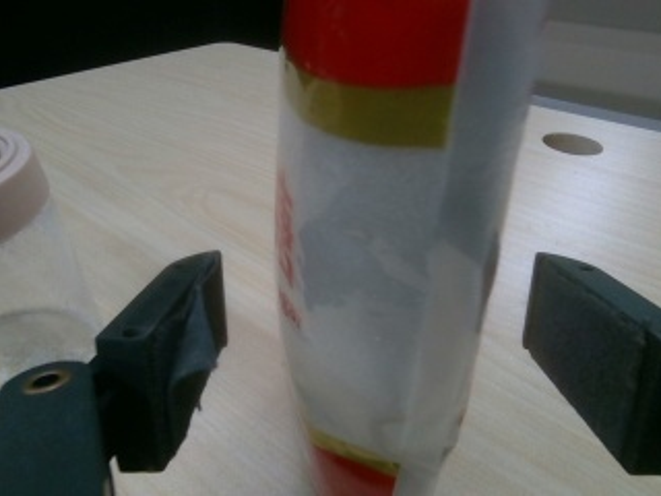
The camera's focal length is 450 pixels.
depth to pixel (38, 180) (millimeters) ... 150
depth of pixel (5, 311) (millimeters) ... 146
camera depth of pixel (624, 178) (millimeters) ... 323
